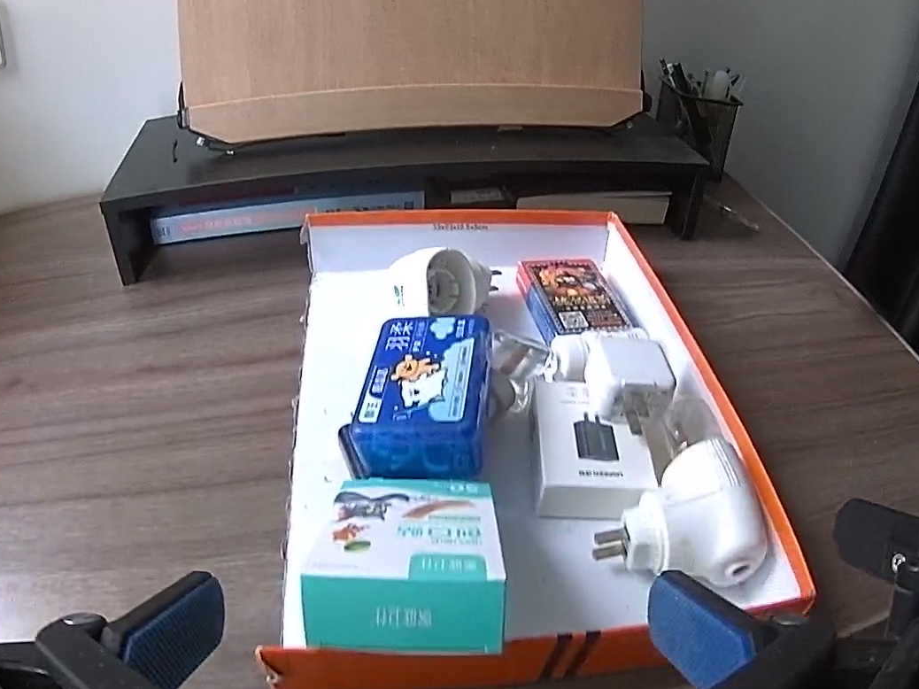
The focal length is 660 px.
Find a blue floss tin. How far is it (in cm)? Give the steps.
Pixel: (419, 419)
Edge pixels: (362, 392), (485, 400)
Size in the image = √((485 - 362)² + (400 - 392)²) = 123 px
Actual size ≈ 5.9 cm
Distance from the camera = focal length × actual size / size in the image = 660 × 5.9 / 123 = 31.7 cm
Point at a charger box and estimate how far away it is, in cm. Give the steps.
Pixel: (590, 463)
Edge pixels: (532, 450), (650, 450)
Size in the image = 650 - 532 = 118 px
Actual size ≈ 6.1 cm
Distance from the camera = focal length × actual size / size in the image = 660 × 6.1 / 118 = 34.1 cm
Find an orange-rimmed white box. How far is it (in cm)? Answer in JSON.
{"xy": [566, 639], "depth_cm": 23.3}
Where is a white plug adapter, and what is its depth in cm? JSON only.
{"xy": [704, 527], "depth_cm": 26.9}
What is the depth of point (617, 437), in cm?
32.8
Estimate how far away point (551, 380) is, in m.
0.377
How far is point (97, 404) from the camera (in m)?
0.380
